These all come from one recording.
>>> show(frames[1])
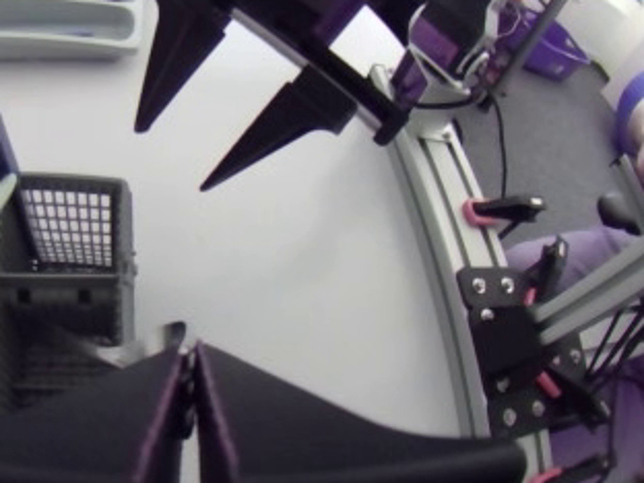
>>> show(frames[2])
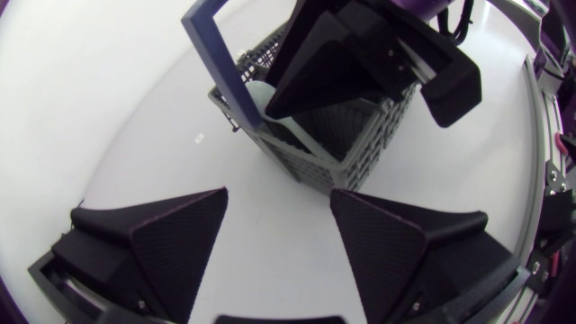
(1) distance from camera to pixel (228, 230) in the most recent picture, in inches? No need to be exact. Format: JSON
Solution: {"result_in": 9}
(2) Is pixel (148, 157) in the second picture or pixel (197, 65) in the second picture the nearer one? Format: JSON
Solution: {"result": "pixel (148, 157) in the second picture"}
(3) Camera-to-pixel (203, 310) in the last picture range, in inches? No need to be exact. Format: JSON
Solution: {"result_in": 8}
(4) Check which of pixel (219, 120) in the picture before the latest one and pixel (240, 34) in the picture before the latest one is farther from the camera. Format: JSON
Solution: {"result": "pixel (240, 34) in the picture before the latest one"}
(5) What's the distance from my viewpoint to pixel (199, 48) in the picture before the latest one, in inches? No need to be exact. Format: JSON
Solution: {"result_in": 9}
